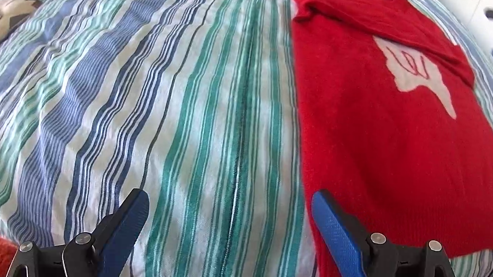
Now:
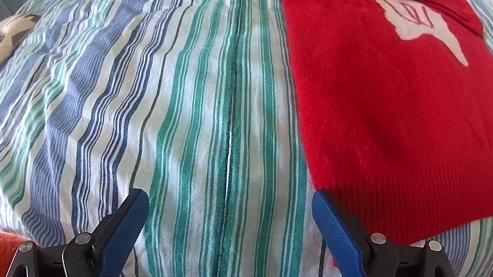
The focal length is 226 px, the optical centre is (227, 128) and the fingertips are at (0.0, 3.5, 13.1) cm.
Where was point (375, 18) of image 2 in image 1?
[377, 67]
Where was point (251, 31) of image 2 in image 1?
[261, 64]
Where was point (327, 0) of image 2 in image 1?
[334, 41]
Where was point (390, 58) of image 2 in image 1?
[387, 109]
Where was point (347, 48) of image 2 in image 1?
[350, 96]
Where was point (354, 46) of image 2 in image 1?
[356, 94]
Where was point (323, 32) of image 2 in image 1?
[329, 76]
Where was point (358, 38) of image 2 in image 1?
[360, 87]
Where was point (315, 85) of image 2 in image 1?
[319, 131]
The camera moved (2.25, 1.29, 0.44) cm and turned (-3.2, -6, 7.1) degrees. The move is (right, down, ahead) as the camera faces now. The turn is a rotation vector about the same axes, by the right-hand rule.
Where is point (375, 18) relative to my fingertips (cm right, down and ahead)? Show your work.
Match in image 1: (377, 67)
Lens distortion: too large to triangulate
Depth ≈ 16.8 cm
Right of the camera ≈ 14.7 cm
Down from the camera ≈ -10.9 cm
Offset = (right, down, depth) − fingertips = (14.7, -10.9, 16.8) − (0.0, 3.5, 13.1) = (14.7, -14.4, 3.7) cm
Between the fingers? no
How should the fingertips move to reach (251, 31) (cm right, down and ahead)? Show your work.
Match in image 1: (261, 64)
Lens distortion: small
Corrected for the turn = (261, 64) rotated by (3.2, 6, -7.1) degrees = (277, 43)
Shift in x = 277 − 251 = 26 px
Pixels from centre = 277 − 227 = 50 px
Depth = (focal length × move right − pixels from centre × move ahead) / shift = (226 × 2.25 − 50 × 0.44) / 26 = (508.5 − 22) / 26 = 486.5 / 26 = 18.7 cm
Right of the camera ≈ 2.2 cm
Down from the camera ≈ -8.7 cm
Offset = (right, down, depth) − fingertips = (2.2, -8.7, 18.7) − (0.0, 3.5, 13.1) = (2.2, -12.2, 5.6) cm
Between the fingers? no
